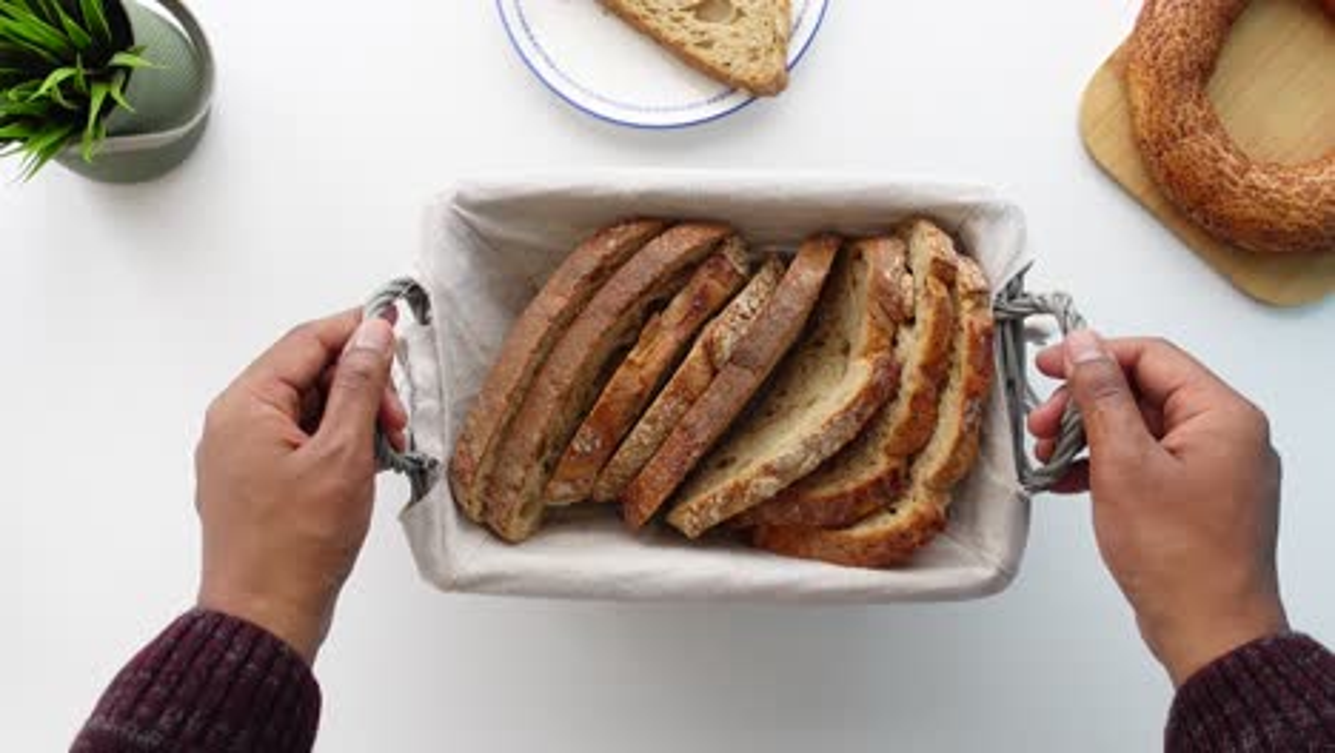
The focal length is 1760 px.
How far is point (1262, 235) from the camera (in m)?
0.934
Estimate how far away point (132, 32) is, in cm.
87.8
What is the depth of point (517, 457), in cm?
85.3
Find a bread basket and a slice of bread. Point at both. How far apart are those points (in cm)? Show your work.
Bread basket: pixel (666, 566), depth ~ 83.3 cm
Slice of bread: pixel (583, 372), depth ~ 85.5 cm
Difference in the image plane ~ 10.0 cm
Depth difference = 85.5 - 83.3 = 2.2 cm
Total distance = sqrt(difference in the image plane**2 + depth difference**2) = sqrt(10.0**2 + 2.2**2) = 10.2 cm
